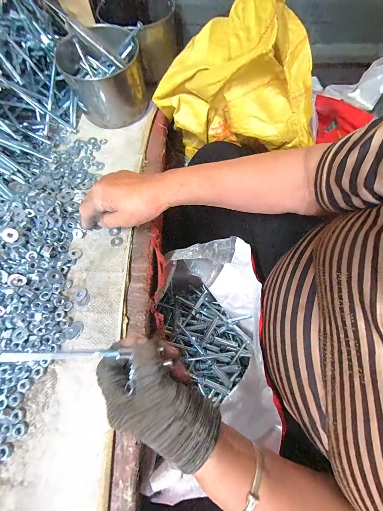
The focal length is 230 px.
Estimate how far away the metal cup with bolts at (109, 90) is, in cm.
41.7
